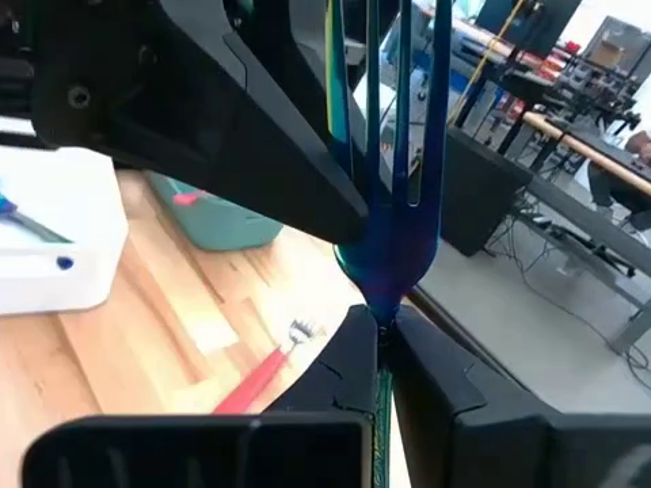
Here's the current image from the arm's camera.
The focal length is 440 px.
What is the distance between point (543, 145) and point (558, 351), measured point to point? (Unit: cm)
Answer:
133 centimetres
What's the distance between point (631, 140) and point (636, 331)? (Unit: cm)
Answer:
117 centimetres
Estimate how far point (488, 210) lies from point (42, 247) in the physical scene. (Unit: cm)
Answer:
248 centimetres
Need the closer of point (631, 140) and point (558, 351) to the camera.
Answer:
point (558, 351)
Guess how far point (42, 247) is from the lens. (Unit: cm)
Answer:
34 centimetres
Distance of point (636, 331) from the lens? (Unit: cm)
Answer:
239 centimetres
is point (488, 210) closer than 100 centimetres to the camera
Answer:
no
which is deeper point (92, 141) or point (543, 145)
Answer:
point (543, 145)
